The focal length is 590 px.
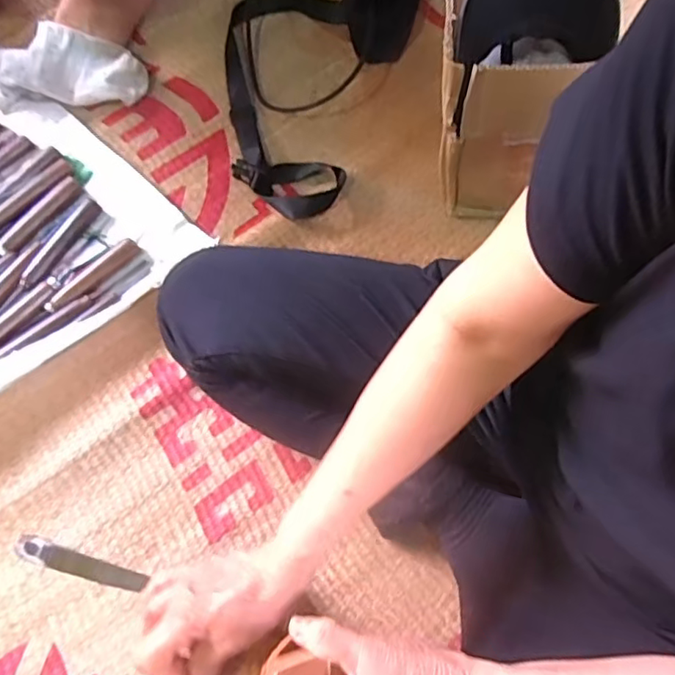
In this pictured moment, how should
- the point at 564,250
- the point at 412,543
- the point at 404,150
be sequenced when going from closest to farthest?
the point at 564,250, the point at 412,543, the point at 404,150

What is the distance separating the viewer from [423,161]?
27.13 inches

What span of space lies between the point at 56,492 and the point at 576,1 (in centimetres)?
66.0

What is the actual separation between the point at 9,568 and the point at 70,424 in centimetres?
14.0

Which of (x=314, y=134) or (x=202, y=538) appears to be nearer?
(x=202, y=538)

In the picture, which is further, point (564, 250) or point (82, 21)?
point (82, 21)

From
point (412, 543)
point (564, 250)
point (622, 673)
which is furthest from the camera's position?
point (412, 543)

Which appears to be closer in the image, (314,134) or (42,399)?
(42,399)

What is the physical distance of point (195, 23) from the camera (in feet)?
2.480

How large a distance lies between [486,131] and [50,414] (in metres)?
0.512

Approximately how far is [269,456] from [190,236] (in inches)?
10.29

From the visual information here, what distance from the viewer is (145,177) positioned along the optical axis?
686 millimetres

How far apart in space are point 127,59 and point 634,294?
0.666 m

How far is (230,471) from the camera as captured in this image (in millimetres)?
594

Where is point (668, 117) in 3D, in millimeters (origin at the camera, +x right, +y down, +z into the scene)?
(110, -73, 188)

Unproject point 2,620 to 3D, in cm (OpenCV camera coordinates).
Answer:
(-30.5, 25.8, 55.9)

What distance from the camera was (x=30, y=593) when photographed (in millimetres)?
565

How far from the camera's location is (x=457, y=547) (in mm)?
519

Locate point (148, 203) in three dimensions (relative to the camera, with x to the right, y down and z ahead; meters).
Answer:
(-0.215, -0.154, 0.676)

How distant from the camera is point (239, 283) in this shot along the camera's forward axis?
0.516m

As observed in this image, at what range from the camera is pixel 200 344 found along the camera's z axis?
49.6 cm

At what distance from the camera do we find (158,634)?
0.397 meters

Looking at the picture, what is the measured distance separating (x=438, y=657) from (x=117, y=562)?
0.327 metres
